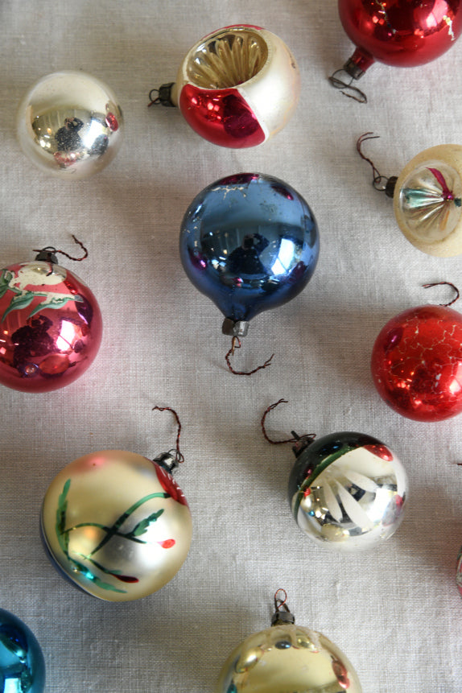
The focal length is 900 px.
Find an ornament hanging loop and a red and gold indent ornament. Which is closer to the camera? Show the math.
Ornament hanging loop: at (377, 175), depth ≈ 42.6 cm
Red and gold indent ornament: at (237, 87), depth ≈ 38.2 cm
Depths: 38.2 < 42.6
Closer: red and gold indent ornament
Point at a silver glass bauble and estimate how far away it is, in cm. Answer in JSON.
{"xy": [347, 491], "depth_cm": 36.4}
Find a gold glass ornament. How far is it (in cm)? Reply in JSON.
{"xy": [70, 125], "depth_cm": 38.8}
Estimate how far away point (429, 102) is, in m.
0.43
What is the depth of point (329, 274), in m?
0.42
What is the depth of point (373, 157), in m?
0.43
